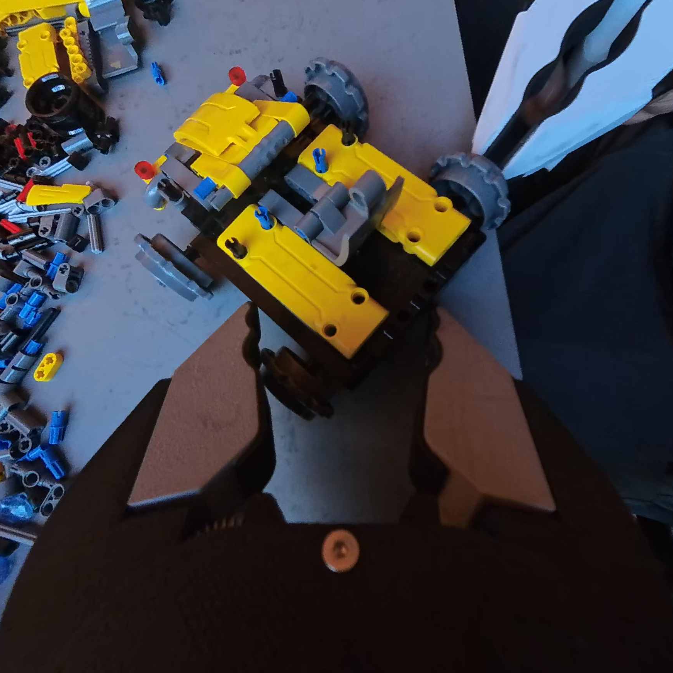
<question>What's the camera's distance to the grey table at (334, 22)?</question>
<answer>18.9 cm.</answer>
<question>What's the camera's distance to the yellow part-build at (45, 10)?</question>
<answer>21.0 cm.</answer>
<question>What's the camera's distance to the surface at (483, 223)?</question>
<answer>12.8 cm.</answer>
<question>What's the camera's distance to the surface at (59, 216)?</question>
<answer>18.2 cm.</answer>
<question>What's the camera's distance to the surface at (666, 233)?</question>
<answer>21.4 cm.</answer>
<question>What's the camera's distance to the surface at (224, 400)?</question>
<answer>8.3 cm.</answer>
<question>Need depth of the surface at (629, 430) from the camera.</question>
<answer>20.2 cm.</answer>
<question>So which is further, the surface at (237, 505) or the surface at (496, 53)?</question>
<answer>The surface at (496, 53).</answer>
